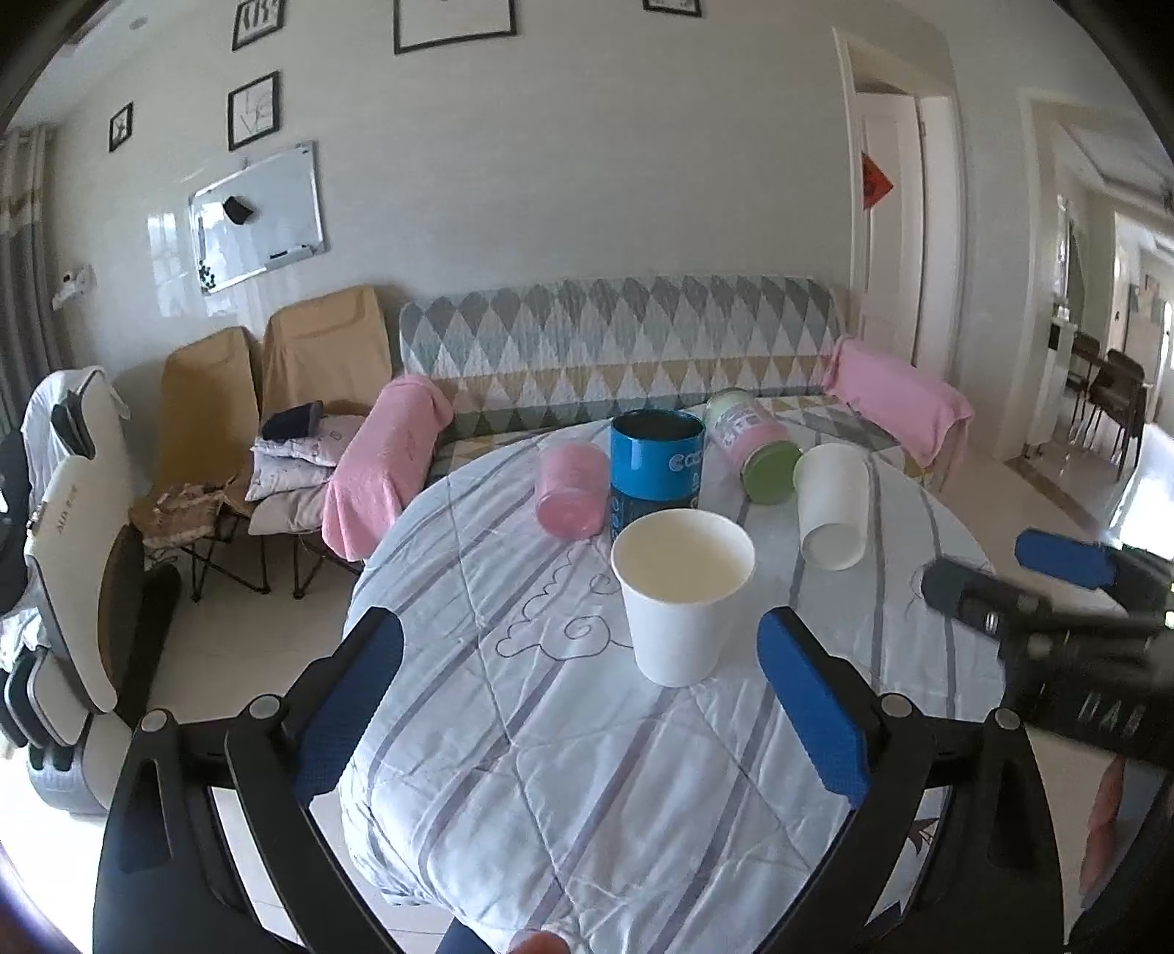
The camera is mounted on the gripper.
1. Numbering the items starting from the image's left edge, which gets number 1, the green lid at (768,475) or the pink cup at (572,488)?
the pink cup
2. Could the gripper sweep through the whole left half of the photo and hit the green lid?
no
